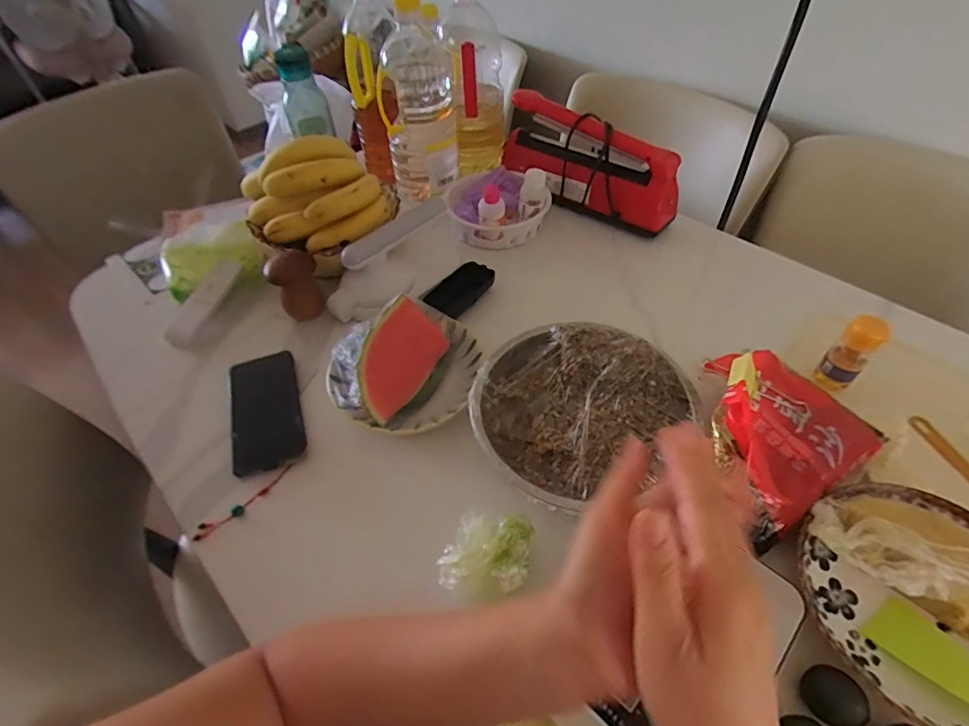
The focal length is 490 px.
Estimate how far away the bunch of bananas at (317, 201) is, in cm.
67.8
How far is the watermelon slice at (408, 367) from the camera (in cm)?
56.0
